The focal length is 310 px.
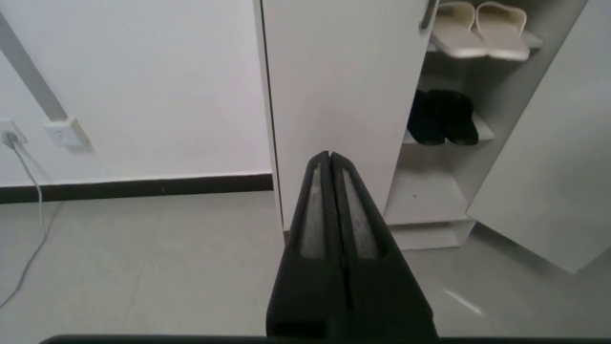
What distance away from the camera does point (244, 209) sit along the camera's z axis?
3.193 ft

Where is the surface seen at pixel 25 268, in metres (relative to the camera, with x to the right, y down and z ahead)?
(-0.764, 0.256, 0.850)

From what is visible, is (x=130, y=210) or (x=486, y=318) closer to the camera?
(x=486, y=318)

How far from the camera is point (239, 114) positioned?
2.737ft

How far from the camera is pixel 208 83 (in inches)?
30.26

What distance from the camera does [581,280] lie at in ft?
2.721

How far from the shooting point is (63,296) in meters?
0.797

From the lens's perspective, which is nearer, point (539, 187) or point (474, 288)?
point (539, 187)

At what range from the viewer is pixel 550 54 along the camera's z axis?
523 millimetres

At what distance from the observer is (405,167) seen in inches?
35.57

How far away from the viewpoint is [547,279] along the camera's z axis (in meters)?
0.831

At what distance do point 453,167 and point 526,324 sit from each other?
1.379 feet

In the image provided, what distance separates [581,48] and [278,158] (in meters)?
0.510

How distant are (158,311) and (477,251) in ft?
2.851

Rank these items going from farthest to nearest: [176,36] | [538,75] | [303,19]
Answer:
[176,36] → [538,75] → [303,19]

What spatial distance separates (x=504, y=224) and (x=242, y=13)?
0.754m

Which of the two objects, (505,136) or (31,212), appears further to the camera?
(31,212)

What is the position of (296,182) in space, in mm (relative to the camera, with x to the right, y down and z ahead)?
(-16, 15, 632)

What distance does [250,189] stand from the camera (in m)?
1.015

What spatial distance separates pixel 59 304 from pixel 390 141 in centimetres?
89.4

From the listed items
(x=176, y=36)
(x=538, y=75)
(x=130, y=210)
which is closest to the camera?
(x=538, y=75)

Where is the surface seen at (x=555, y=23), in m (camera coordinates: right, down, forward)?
(0.414, -0.251, 0.512)

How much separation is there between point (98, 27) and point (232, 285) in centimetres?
67.1
